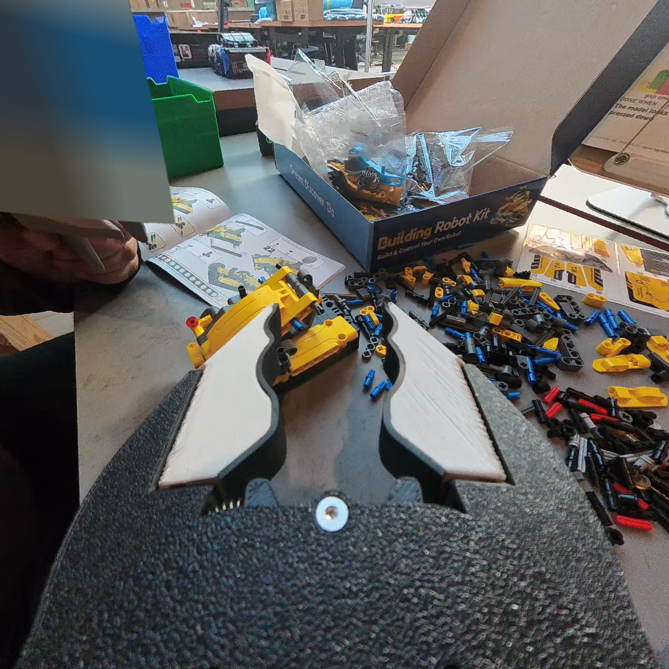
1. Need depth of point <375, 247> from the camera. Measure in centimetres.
27.0 cm.
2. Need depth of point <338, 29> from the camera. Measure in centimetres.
257.8 cm.
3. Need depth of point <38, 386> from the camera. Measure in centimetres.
33.2 cm.
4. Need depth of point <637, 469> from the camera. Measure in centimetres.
16.0 cm.
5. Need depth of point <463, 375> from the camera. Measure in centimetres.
9.1 cm.
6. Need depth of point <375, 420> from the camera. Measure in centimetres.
19.1 cm.
